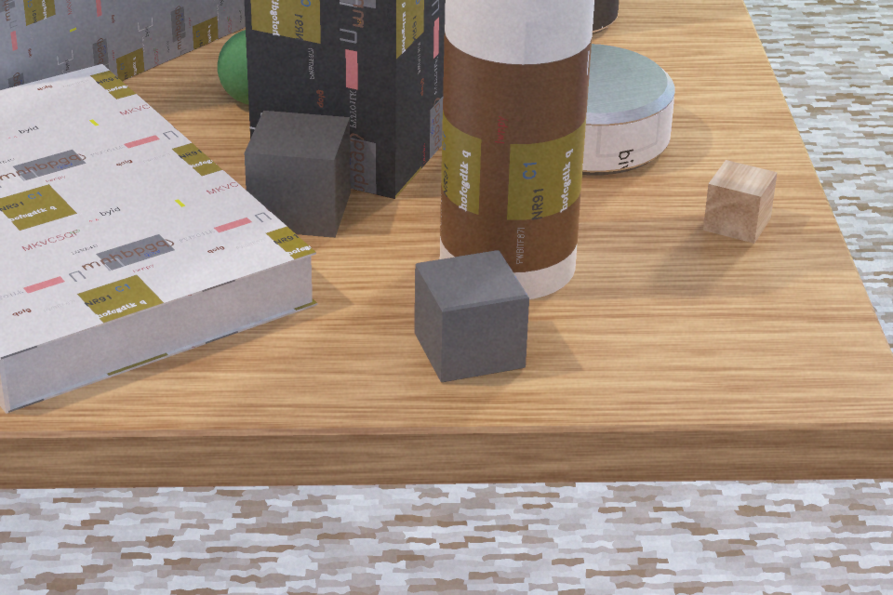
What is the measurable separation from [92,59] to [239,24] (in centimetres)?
10.7

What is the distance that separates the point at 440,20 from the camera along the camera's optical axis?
2.911 ft

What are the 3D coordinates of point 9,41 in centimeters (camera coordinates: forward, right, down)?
(91.4, -21.8, -12.8)

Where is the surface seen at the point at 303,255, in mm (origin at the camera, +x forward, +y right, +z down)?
(792, -62, -18)

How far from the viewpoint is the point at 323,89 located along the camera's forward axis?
34.24 inches

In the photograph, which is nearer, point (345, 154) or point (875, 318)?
point (875, 318)

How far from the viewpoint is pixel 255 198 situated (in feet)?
2.728

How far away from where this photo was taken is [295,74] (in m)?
0.872

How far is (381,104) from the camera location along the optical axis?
0.861 metres

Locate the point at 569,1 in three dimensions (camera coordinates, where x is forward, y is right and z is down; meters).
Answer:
(0.746, 0.050, -0.121)

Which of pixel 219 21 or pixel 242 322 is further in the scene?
pixel 219 21

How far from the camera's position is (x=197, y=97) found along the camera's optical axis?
0.971 m

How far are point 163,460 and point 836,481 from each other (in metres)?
1.550

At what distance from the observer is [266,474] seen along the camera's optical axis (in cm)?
74.6

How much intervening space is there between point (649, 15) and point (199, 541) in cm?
115.3

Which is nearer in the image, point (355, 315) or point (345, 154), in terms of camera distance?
point (355, 315)

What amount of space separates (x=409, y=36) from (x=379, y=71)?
0.072ft

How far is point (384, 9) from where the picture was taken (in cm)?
83.3

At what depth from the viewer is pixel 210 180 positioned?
2.768 feet

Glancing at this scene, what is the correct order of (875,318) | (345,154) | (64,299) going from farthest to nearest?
(345,154) > (875,318) > (64,299)

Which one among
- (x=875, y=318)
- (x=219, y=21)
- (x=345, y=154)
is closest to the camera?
(x=875, y=318)

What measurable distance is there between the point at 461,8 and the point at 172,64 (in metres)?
0.297

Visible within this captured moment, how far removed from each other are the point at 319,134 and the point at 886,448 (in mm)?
295
